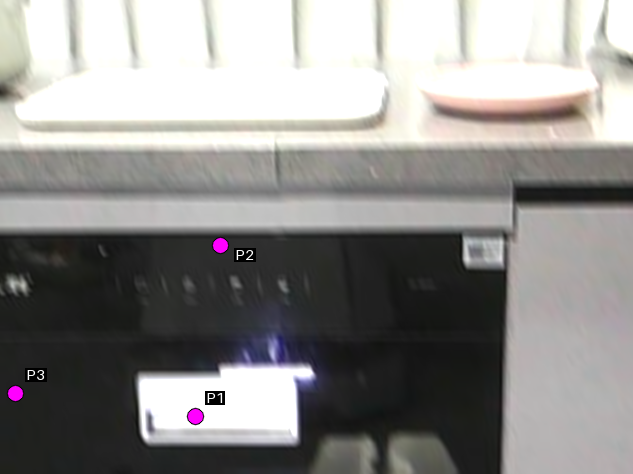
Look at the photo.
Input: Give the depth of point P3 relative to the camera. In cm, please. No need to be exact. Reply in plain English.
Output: Maybe 110 centimeters.
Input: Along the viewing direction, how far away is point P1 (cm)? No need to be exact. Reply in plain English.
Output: Somewhere near 109 centimeters.
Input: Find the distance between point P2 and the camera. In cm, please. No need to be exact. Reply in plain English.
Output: The camera is 103 centimeters from point P2.
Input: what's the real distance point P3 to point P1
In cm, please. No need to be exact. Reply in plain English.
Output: ~19 centimeters
